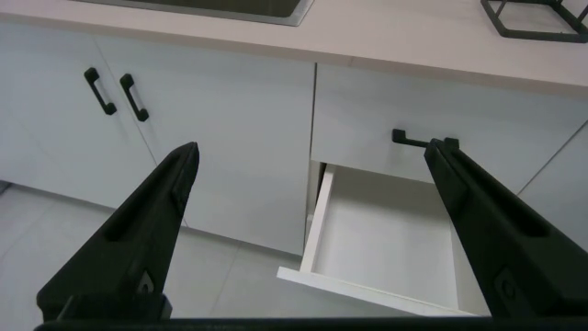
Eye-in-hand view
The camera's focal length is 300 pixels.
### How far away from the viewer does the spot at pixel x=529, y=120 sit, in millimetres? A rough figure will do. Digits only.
406

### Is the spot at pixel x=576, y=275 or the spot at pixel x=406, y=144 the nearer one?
spot at pixel x=576, y=275

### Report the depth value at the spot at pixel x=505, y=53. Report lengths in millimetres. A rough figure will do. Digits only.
403

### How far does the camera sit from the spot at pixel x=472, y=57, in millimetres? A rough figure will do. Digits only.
396

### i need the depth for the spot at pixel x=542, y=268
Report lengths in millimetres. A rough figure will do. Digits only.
70

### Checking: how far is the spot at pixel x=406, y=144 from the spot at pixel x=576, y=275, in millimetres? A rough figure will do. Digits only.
414

